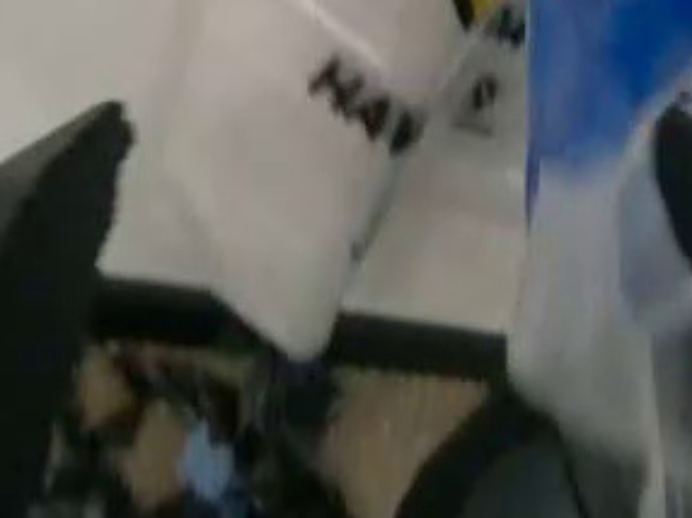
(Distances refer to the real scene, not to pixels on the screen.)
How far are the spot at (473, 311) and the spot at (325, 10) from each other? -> roughly 14.2 inches
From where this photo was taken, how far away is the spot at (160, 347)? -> roughly 21.9 inches
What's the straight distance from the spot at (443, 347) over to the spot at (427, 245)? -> roughly 4.6 inches
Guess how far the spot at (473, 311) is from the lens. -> roughly 24.4 inches
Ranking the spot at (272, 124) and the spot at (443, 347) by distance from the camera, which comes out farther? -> the spot at (443, 347)
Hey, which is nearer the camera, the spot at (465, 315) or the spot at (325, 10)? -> the spot at (325, 10)
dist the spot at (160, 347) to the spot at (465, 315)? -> roughly 9.2 inches
